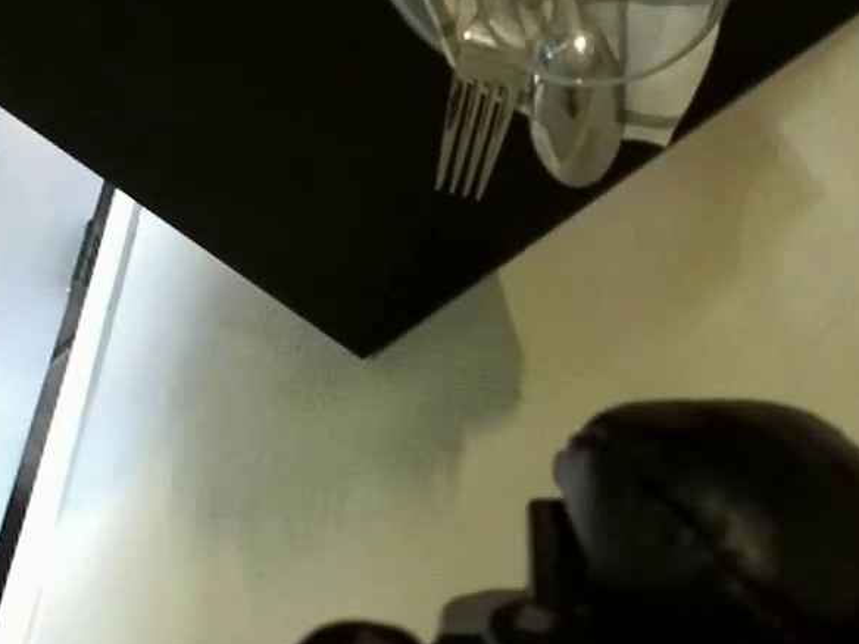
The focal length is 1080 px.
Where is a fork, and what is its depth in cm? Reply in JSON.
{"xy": [492, 81], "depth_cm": 37.3}
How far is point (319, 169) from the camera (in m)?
0.543
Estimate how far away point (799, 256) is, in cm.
45.7
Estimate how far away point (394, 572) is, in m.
0.550
